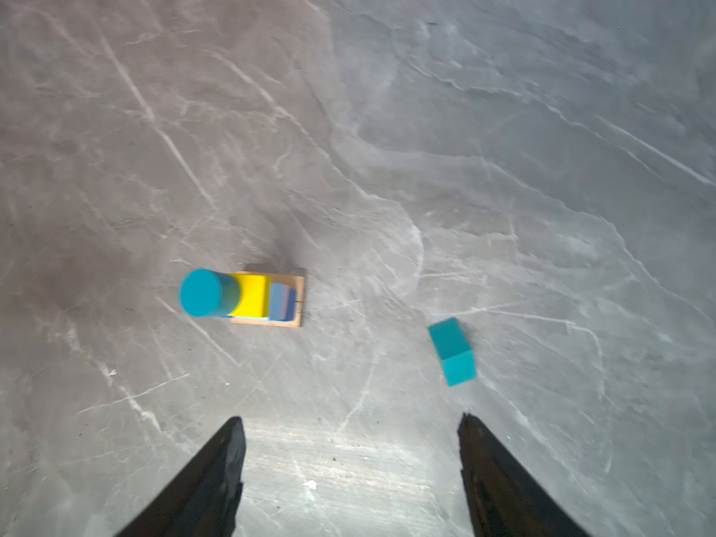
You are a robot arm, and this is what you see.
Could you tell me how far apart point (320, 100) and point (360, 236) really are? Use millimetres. 165 millimeters
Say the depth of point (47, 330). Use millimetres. 351 millimeters
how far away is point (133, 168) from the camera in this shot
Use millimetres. 367 millimeters
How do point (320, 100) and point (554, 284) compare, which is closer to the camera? Point (554, 284)
